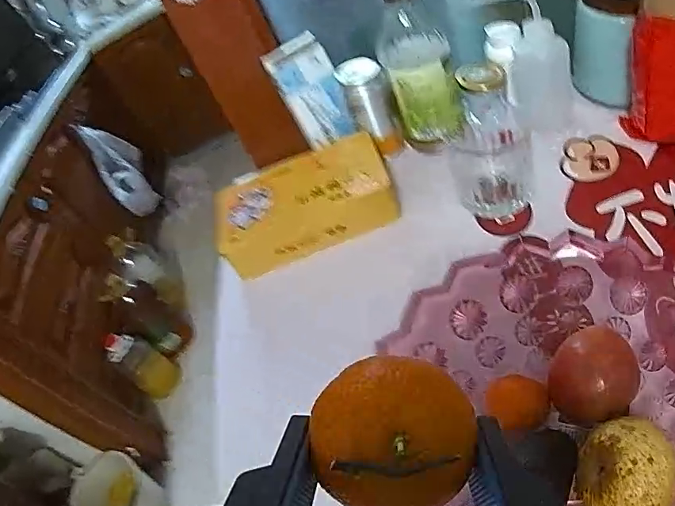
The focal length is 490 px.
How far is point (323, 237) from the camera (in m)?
0.478
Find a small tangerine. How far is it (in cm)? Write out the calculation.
Location: (516, 401)
Edges: (483, 403), (549, 403)
Apparent size = 549 - 483 = 66 px
True size ≈ 4.5 cm
Distance = focal length · true size / apparent size = 490 · 4.5 / 66 = 33.4 cm
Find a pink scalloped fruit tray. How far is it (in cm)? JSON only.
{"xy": [444, 318], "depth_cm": 35.0}
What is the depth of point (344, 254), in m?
0.481
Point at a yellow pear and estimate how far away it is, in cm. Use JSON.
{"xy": [627, 473], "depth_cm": 24.4}
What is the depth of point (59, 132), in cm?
124.4
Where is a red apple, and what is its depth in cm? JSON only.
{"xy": [595, 374], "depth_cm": 28.7}
